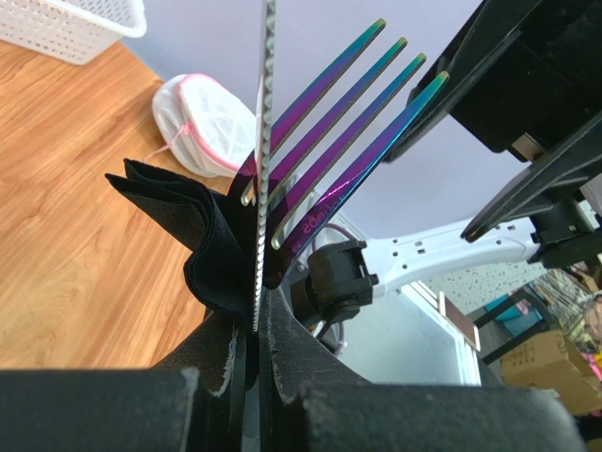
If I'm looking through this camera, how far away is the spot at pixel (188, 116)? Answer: About 56.7 centimetres.
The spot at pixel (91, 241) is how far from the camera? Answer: It's about 44.8 centimetres away.
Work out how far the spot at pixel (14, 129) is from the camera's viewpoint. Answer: Close to 44.4 centimetres.
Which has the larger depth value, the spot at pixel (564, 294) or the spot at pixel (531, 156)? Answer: The spot at pixel (564, 294) is further.
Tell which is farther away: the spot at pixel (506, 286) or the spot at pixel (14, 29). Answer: The spot at pixel (506, 286) is the farther one.
